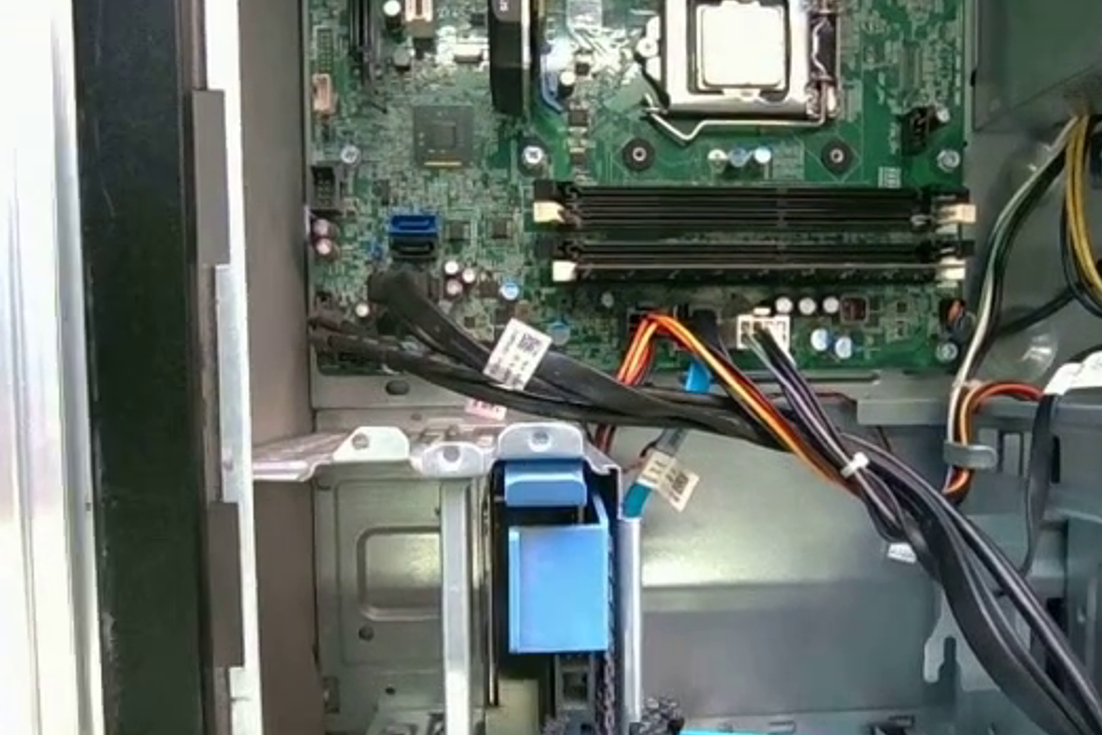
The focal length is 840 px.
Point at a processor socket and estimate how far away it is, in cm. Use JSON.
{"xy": [729, 49], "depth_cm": 30.4}
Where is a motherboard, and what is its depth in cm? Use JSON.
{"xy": [592, 121], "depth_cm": 30.6}
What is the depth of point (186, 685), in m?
0.152
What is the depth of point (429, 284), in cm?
30.4
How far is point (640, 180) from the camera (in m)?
0.308
